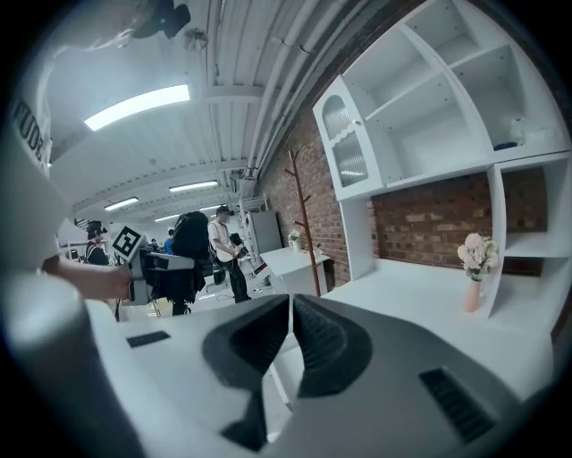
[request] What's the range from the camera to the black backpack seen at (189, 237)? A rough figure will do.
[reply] About 0.3 meters.
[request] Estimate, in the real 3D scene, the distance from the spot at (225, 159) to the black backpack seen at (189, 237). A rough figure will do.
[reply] About 3.2 meters.
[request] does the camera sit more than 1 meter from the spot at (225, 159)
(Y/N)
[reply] Y.
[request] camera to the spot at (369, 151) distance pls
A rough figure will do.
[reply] About 0.5 meters.
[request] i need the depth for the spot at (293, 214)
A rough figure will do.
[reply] About 2.1 meters.
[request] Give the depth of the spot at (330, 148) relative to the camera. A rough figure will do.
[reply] About 0.7 meters.
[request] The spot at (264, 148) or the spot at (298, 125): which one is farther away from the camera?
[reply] The spot at (264, 148).
